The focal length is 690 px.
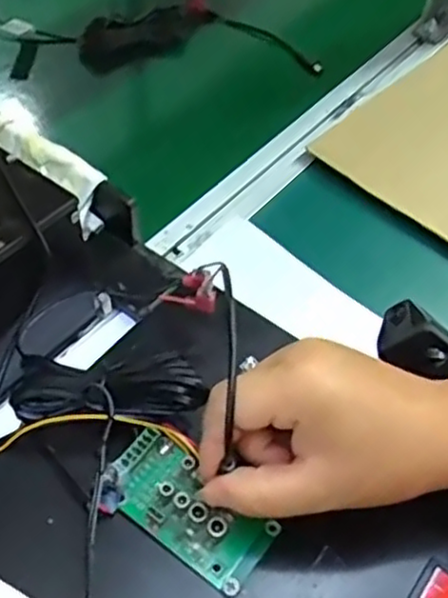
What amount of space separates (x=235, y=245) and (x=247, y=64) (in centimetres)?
39.0

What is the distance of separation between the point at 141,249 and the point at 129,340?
4.63 inches

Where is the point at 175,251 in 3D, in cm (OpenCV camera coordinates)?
(-3.5, -3.4, 50.1)

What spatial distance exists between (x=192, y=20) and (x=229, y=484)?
20.37 inches

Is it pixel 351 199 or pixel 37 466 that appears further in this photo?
pixel 351 199

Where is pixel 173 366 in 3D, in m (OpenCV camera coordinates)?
(-0.025, 0.033, 0.334)

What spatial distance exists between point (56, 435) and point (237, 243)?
211 mm

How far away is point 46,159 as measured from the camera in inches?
18.33

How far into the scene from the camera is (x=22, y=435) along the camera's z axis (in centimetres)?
32.9

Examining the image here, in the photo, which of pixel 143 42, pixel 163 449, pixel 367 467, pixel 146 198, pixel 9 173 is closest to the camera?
pixel 367 467

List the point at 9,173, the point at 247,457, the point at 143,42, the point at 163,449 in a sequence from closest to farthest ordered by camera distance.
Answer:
the point at 247,457, the point at 163,449, the point at 9,173, the point at 143,42

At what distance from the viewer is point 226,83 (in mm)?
831

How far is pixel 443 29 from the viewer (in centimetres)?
70.6

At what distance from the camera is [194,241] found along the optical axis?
1.643 ft

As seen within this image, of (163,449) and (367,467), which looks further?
(163,449)

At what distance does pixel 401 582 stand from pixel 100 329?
0.775 feet

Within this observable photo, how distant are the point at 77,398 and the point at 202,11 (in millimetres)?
476

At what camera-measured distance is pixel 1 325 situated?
37.8 cm

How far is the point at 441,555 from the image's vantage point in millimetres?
316

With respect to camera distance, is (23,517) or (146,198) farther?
(146,198)

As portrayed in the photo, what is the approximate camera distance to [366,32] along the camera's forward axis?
102.8cm

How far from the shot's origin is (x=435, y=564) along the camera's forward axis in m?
0.309

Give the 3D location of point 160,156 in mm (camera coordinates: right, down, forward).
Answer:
(-85, -188, 918)
